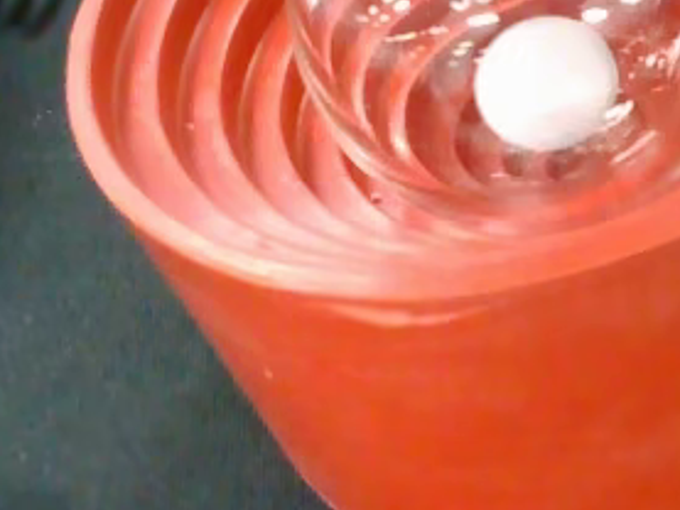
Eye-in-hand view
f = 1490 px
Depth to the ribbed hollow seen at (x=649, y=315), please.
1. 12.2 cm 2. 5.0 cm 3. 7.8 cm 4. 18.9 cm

1

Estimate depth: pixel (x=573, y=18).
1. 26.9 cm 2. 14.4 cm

2

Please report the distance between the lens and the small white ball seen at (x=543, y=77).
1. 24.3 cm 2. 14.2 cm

2

